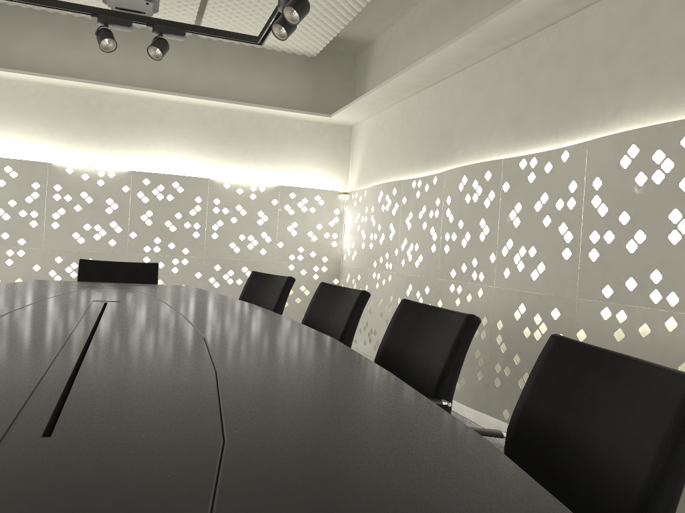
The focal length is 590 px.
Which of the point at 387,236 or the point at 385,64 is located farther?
the point at 385,64

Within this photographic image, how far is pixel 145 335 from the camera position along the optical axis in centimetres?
145

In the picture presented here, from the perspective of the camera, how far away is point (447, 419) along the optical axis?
34.5 inches

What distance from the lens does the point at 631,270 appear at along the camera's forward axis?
7.23 ft

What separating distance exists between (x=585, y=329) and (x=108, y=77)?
13.3ft

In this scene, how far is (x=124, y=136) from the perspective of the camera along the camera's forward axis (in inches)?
188

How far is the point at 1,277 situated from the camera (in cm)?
439

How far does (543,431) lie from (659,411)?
280mm

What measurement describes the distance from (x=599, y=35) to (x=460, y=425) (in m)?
2.23

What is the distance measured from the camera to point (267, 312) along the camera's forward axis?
2120 millimetres

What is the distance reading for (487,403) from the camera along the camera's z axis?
301 centimetres

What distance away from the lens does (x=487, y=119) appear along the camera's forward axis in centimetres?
328

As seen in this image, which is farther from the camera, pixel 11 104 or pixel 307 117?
pixel 307 117

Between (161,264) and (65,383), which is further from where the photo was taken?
(161,264)

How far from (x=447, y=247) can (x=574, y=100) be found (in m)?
1.24

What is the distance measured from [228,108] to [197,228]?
41.2 inches

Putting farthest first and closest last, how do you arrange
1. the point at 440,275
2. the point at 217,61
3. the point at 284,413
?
the point at 217,61
the point at 440,275
the point at 284,413

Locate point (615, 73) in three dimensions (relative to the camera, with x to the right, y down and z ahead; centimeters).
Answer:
(111, -75, 241)

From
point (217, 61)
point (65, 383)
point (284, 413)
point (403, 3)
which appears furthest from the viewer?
point (217, 61)

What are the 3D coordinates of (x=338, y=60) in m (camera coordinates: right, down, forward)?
(-0.03, -1.77, 5.34)

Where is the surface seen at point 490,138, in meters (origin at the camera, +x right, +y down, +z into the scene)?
(0.81, -0.65, 3.25)

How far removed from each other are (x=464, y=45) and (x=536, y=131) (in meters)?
0.65

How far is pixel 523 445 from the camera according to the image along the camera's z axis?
3.70 feet
